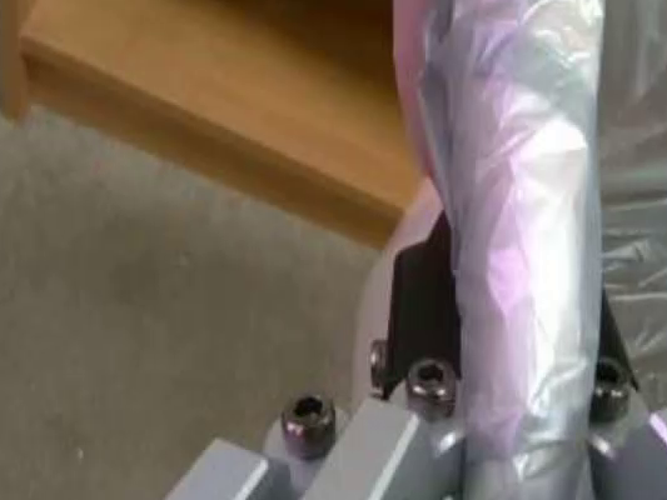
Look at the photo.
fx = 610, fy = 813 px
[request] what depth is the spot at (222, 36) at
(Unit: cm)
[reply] roughly 46.9cm
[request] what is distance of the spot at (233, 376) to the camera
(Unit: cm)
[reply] roughly 44.7cm
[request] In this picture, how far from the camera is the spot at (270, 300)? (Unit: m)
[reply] roughly 0.478m
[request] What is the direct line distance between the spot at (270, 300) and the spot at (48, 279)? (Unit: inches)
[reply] roughly 5.7in
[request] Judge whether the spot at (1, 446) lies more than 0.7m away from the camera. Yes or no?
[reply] no
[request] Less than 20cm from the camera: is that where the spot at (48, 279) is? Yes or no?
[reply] no
